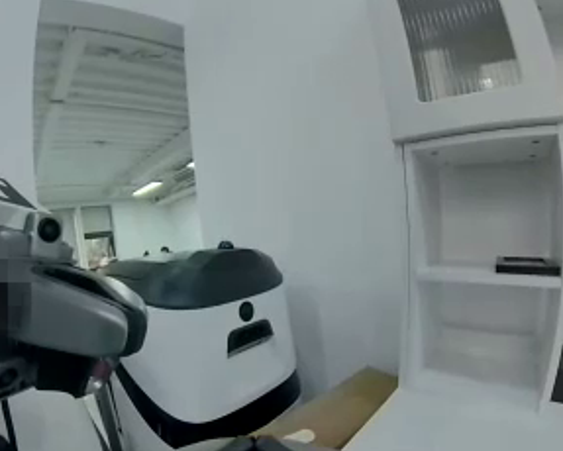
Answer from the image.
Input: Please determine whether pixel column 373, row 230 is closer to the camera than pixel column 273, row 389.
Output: No
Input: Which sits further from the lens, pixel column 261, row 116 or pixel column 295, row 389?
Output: pixel column 261, row 116
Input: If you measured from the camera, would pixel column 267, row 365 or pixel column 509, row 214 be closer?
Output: pixel column 509, row 214
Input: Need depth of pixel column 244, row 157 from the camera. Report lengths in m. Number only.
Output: 1.240
